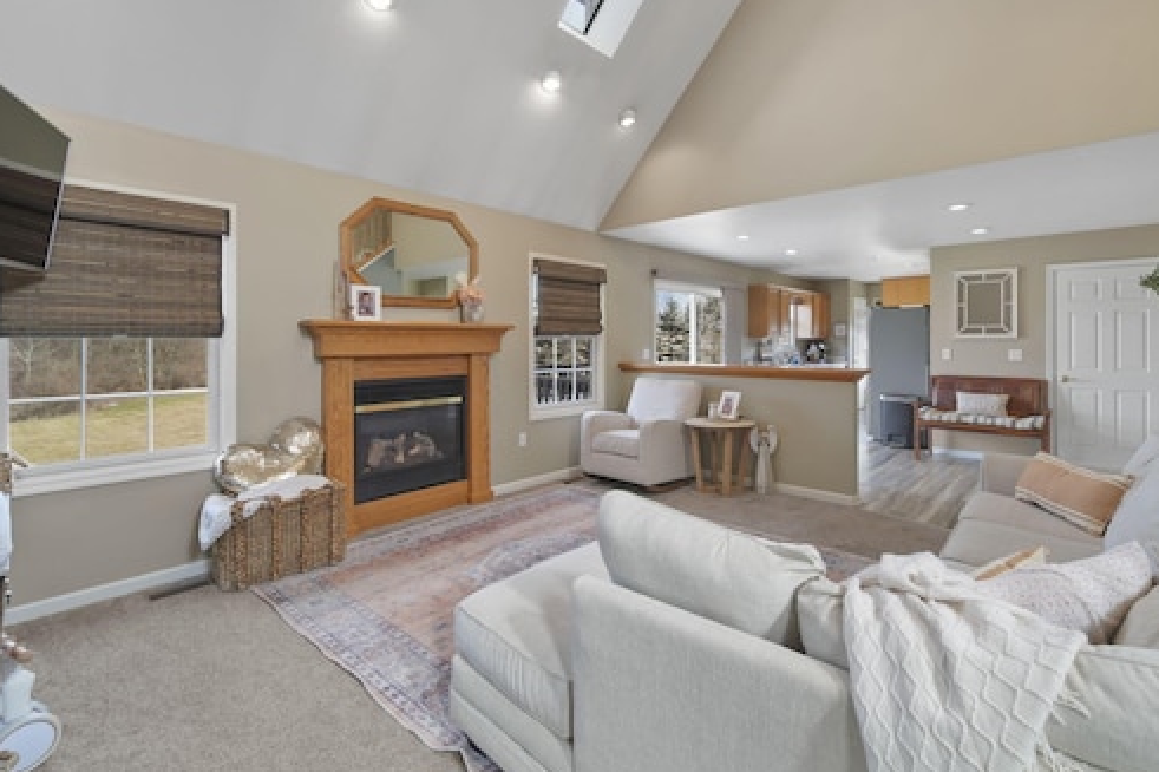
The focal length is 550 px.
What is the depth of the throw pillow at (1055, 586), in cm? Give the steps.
Edge pixels: (979, 593), (1152, 561)
True size ≈ 36.0 cm
Apparent size = √((1152 - 979)² + (593 - 561)²) = 176 px
Depth = focal length · true size / apparent size = 550 · 36.0 / 176 = 112.5 cm
